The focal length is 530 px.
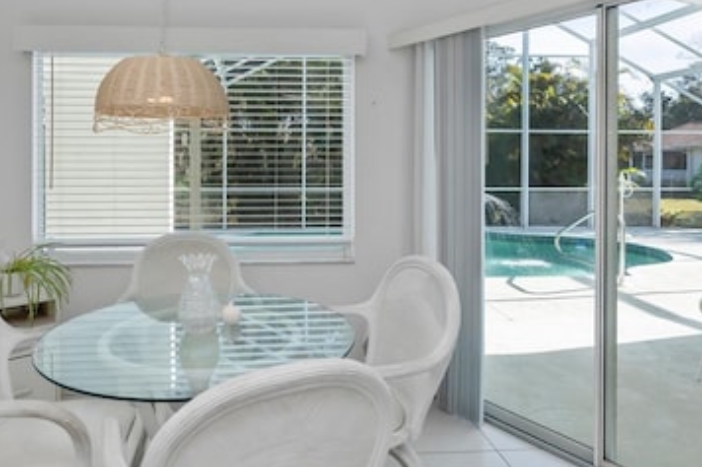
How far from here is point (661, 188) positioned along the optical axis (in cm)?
249

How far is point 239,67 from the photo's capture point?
3.12 m

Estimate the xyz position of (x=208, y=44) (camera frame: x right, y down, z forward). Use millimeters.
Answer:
(-831, -1096, 2899)

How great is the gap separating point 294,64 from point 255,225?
40.5 inches

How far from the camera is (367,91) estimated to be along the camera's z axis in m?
3.25

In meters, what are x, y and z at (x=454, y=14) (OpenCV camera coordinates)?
(0.56, -1.22, 2.96)

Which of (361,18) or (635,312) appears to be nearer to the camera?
(635,312)

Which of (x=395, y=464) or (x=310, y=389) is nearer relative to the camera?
(x=310, y=389)

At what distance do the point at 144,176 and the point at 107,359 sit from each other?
164 cm

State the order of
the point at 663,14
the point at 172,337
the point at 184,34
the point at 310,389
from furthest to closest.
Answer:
the point at 184,34 → the point at 663,14 → the point at 172,337 → the point at 310,389

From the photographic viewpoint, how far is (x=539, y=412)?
302 centimetres

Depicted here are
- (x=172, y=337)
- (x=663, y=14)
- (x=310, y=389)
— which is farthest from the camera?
(x=663, y=14)

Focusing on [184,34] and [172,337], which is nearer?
[172,337]

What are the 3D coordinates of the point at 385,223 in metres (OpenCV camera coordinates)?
(0.19, -0.08, 3.37)

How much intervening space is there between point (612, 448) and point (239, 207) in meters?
2.20

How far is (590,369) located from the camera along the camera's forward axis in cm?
281

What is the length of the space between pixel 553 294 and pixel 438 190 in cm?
79

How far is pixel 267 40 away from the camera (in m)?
2.98

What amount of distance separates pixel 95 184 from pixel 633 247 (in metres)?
2.83

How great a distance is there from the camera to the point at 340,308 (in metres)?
2.46

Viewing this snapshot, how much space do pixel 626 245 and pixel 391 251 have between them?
4.11ft

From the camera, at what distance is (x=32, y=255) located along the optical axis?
2.82 meters

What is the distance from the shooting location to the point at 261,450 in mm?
1054
